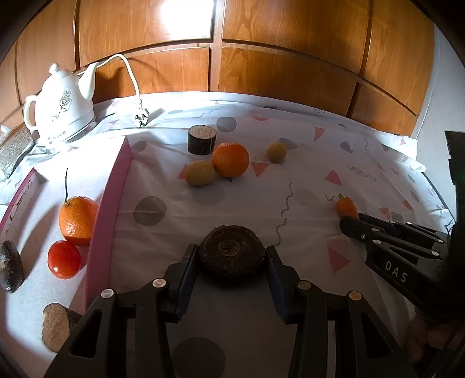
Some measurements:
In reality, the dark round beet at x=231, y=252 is 4.1 centimeters wide.
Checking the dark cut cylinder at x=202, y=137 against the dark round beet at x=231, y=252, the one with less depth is the dark round beet.
